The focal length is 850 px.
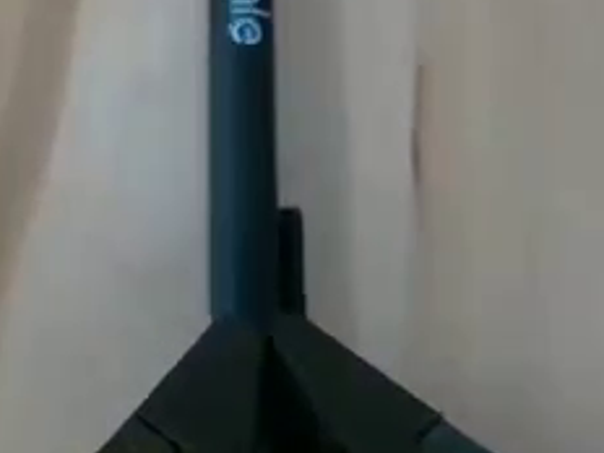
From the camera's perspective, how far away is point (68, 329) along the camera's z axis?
0.376 feet

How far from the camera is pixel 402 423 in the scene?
7.6 cm

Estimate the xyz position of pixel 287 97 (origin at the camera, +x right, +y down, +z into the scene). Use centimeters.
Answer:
(-0.3, -1.9, 12.5)

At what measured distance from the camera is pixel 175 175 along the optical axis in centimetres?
12.0

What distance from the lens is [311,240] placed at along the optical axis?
12.2 centimetres

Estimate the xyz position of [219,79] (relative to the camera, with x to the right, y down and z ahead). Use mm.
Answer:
(-11, -20, 114)

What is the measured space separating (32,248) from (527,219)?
0.237 feet

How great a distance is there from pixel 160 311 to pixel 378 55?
51 mm

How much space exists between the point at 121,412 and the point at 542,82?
8.0 centimetres

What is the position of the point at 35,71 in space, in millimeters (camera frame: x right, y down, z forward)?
(-40, -23, 121)

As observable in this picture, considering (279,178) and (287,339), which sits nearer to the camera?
(287,339)

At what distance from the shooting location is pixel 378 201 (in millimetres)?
125

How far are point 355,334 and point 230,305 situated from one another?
0.067ft

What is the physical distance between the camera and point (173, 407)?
0.249 ft

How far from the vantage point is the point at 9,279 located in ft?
0.377

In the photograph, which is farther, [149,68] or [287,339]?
[149,68]

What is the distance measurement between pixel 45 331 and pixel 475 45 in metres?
0.077

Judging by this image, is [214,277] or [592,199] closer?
[214,277]

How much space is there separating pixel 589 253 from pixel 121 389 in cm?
7.1

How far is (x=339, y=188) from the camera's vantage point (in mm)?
125

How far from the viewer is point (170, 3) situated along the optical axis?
0.127 metres
